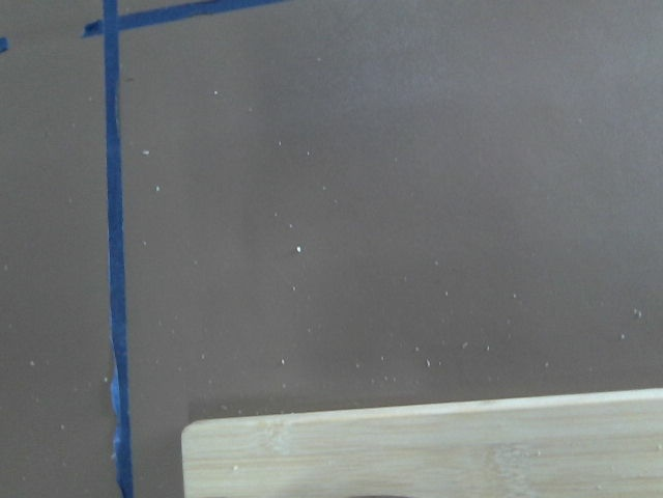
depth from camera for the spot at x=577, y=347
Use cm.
24.3

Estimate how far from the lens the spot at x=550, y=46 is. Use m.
0.259

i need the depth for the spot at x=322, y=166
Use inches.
10.7

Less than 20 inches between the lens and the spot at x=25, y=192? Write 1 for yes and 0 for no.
1

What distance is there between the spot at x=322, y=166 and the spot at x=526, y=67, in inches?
4.8

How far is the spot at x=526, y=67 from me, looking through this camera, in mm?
260

